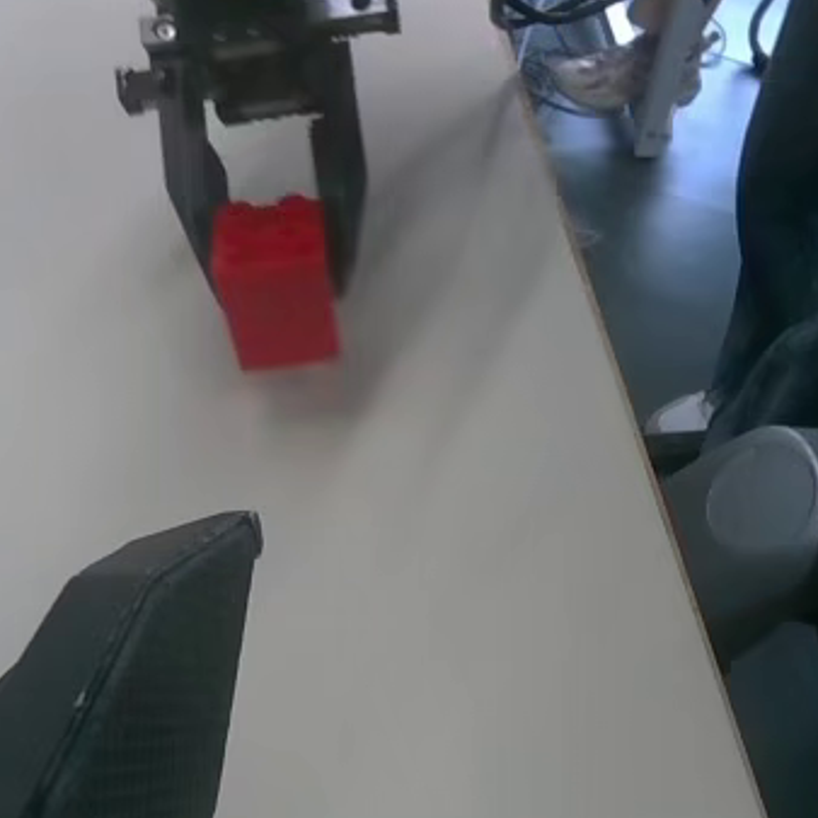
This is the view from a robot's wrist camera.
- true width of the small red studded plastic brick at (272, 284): 3 cm
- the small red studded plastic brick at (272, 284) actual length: 5 cm
